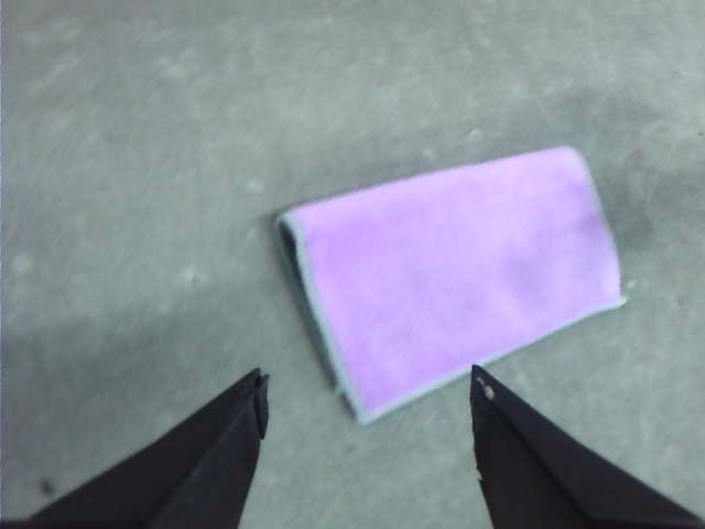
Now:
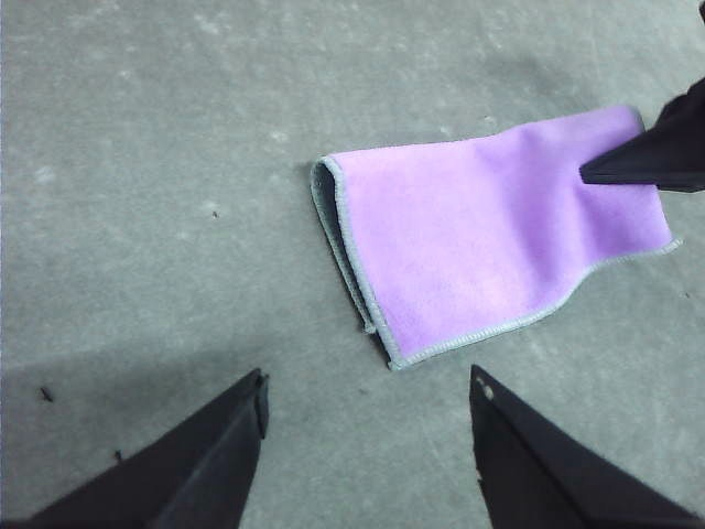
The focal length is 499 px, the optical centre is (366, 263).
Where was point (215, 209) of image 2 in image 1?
[194, 276]
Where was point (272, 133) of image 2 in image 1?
[248, 185]
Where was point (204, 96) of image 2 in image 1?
[175, 152]
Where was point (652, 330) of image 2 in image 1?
[643, 345]
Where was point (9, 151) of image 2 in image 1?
out of view
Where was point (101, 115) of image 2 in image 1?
[72, 189]
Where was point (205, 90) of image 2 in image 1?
[176, 145]
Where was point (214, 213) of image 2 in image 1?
[193, 280]
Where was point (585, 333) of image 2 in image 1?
[573, 358]
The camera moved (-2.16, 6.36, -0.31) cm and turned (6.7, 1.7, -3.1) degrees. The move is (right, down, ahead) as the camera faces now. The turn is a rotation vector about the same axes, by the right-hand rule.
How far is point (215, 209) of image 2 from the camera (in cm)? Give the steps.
In image 1: (194, 276)
Lens distortion: small
Corrected for the turn = (194, 276) rotated by (-6.7, -1.7, 3.1) degrees = (174, 325)
Shift in y = 325 - 209 = 116 px
Pixels from centre = 325 - 263 = 62 px
Depth = (focal length · move down - pixels from centre · move ahead) / shift = (499 · 6.36 - 62 · (-0.31)) / 116 = (3173.64 - (-19.22)) / 116 = 3192.86 / 116 = 27.5 cm
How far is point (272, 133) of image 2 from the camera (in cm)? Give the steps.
In image 1: (248, 185)
Lens distortion: small
Corrected for the turn = (248, 185) rotated by (-6.7, -1.7, 3.1) degrees = (237, 237)
Shift in y = 237 - 133 = 104 px
Pixels from centre = 237 - 263 = -26 px
Depth = (focal length · move down - pixels from centre · move ahead) / shift = (499 · 6.36 - (-26) · (-0.31)) / 104 = (3173.64 - 8.06) / 104 = 3165.58 / 104 = 30.4 cm
